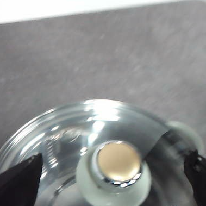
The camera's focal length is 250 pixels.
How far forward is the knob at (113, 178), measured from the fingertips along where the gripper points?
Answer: 60 mm in the pointing direction.
